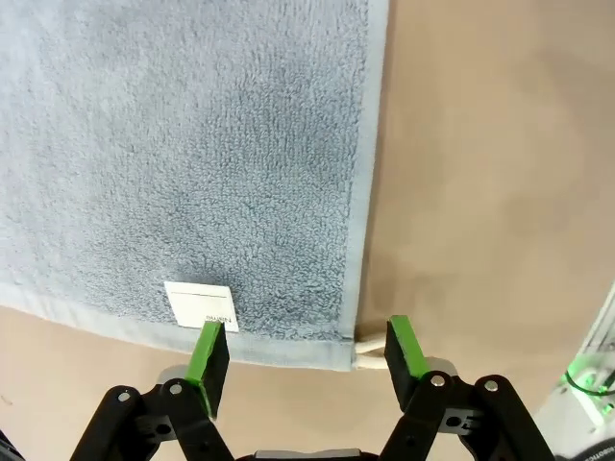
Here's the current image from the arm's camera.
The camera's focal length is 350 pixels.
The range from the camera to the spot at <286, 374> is 7.0 in.
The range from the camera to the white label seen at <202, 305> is 6.4 in.
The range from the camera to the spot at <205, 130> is 5.0 in.
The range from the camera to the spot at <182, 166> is 5.3 in.
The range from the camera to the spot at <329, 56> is 4.5 in.
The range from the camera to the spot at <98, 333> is 7.0 in.
